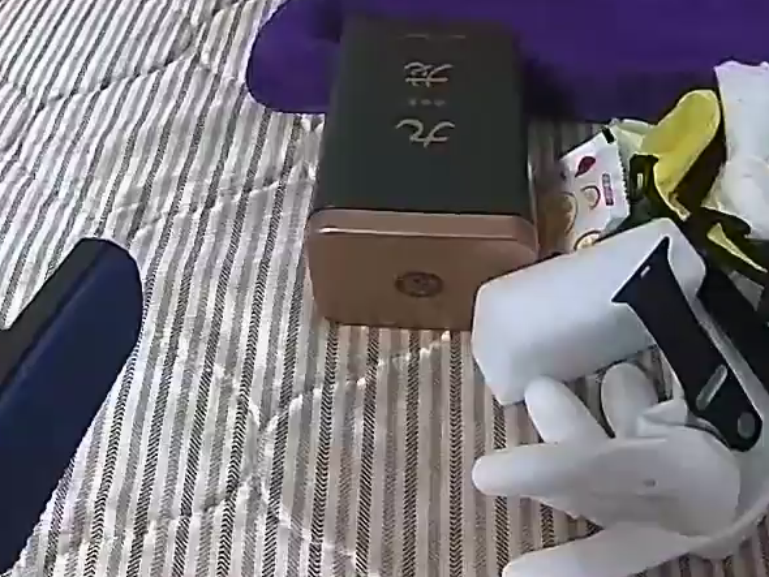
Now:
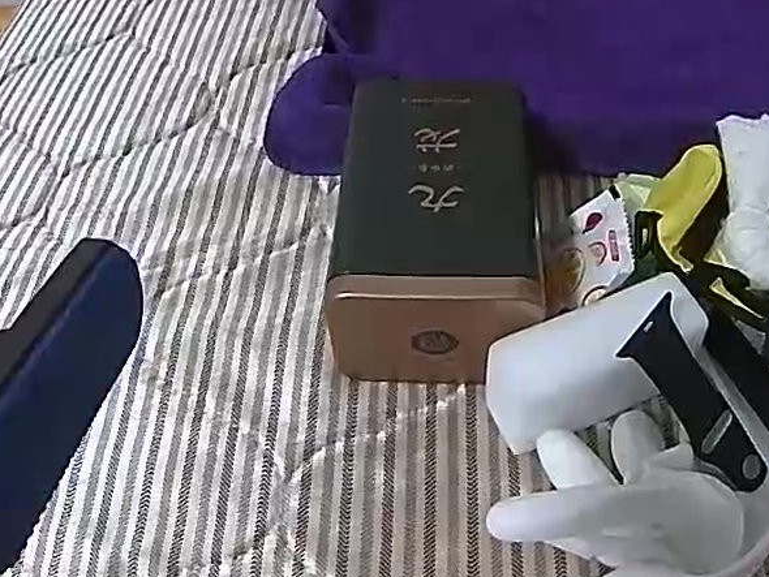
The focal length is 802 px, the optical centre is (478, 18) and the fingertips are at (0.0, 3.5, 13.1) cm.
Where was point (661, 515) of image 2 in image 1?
[654, 472]
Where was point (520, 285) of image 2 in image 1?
[511, 225]
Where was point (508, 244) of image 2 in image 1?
[499, 183]
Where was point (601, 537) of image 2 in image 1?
[590, 494]
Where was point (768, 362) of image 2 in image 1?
[764, 317]
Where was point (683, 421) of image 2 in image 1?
[678, 374]
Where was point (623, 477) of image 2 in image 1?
[615, 431]
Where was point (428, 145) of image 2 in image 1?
[418, 78]
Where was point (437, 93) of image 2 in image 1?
[427, 30]
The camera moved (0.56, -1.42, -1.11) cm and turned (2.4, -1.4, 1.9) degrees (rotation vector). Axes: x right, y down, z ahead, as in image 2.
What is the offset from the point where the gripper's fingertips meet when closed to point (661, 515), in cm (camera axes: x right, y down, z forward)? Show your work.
Match in image 1: (654, 472)
Lens distortion: too large to triangulate
Estimated depth ≈ 22.8 cm
Right of the camera ≈ 6.2 cm
Down from the camera ≈ 16.8 cm
From the fingertips = (right, down, depth) − fingertips = (6.2, 16.8, 22.8) − (0.0, 3.5, 13.1) = (6.2, 13.3, 9.7) cm
Would the fingertips close on that exact spot? no
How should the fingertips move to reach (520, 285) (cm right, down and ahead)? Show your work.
Match in image 1: (511, 225)
Lens distortion: too large to triangulate
Estimated depth ≈ 27.7 cm
Right of the camera ≈ 1.5 cm
Down from the camera ≈ 9.6 cm
From the fingertips = (right, down, depth) − fingertips = (1.5, 9.6, 27.7) − (0.0, 3.5, 13.1) = (1.5, 6.1, 14.6) cm
Would the fingertips close on that exact spot? no
